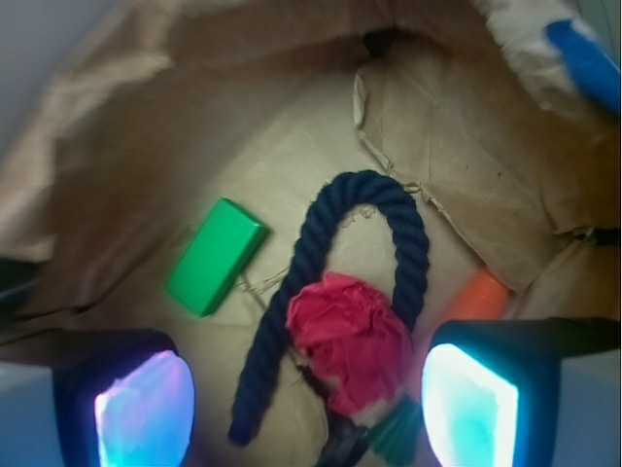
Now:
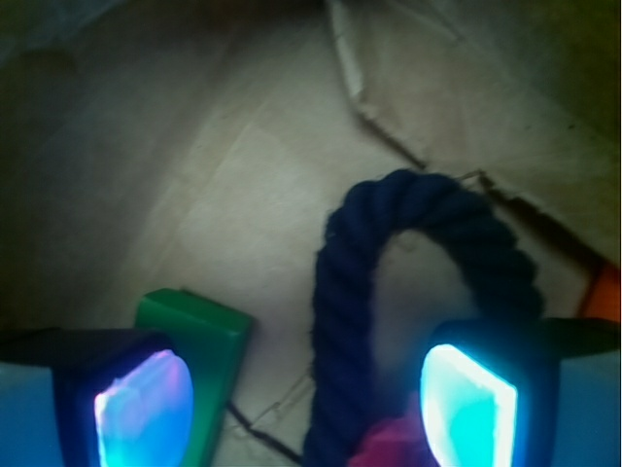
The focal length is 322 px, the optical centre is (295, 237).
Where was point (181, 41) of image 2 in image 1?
[275, 74]
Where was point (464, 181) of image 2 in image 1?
[407, 186]
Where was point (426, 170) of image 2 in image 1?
[386, 174]
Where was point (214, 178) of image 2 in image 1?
[272, 151]
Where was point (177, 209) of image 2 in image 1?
[248, 162]
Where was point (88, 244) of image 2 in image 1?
[198, 167]
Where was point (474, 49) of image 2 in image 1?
[447, 112]
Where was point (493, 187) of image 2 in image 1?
[426, 195]
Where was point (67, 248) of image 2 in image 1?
[188, 165]
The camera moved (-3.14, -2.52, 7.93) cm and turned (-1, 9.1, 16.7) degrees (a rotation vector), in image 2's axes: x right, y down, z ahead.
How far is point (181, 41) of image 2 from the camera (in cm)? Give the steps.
Same point in image 1: (275, 74)
Lens distortion: too large to triangulate
Depth ~ 9.7 cm
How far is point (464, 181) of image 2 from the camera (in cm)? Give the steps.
Same point in image 1: (407, 186)
Lens distortion: small
Corrected for the turn = (407, 186) rotated by (1, -9.1, -16.7) degrees = (334, 160)
Disparity in x = 334 - 464 = -130 px
Pixels from centre = 334 - 295 = 39 px
Depth = (focal length * move right - pixels from centre * move ahead) / disparity = (322 * (-3.14) - 39 * 7.93) / (-130) = (-1011.08 - 309.27) / (-130) = -1320.35 / (-130) = 10.2 cm
